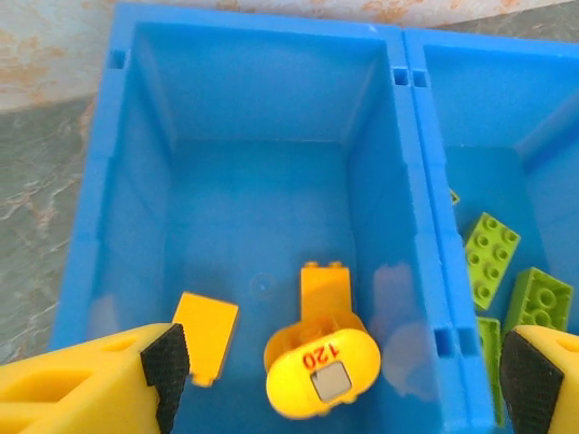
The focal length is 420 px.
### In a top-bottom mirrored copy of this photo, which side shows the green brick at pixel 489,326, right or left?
right

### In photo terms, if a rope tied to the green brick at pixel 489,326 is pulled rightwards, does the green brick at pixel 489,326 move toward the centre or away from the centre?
away from the centre

